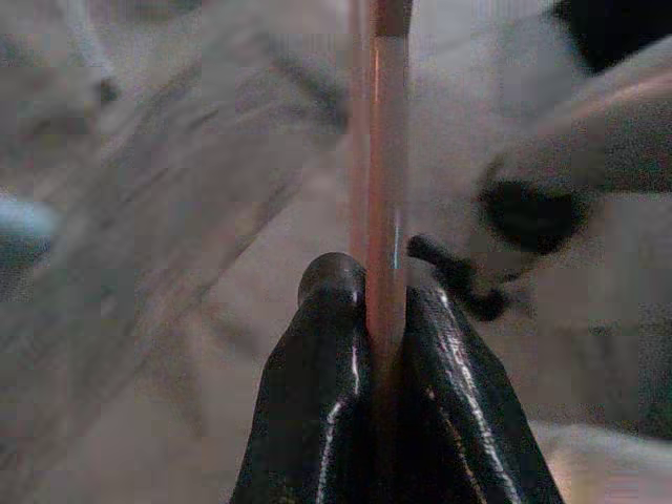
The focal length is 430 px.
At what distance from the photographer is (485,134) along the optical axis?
77.1 centimetres

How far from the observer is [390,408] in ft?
0.213

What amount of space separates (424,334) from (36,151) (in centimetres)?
91.0

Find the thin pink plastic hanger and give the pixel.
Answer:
(379,159)

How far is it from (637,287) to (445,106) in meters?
0.485

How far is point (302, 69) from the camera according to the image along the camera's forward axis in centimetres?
77.2

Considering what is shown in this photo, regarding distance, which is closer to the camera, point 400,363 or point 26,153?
point 400,363

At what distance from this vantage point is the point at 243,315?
669mm

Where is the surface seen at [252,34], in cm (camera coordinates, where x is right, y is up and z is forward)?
(-16.3, 41.0, 79.0)

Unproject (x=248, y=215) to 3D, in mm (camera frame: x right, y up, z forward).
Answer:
(-151, 63, 703)

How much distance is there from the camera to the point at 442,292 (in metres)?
0.070

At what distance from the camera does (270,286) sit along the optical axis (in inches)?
26.83

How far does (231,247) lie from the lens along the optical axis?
690mm

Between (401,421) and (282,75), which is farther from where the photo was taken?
(282,75)

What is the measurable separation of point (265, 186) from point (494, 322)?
17.30 inches

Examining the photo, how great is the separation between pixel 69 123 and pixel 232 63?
31.1 centimetres

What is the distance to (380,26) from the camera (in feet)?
0.211
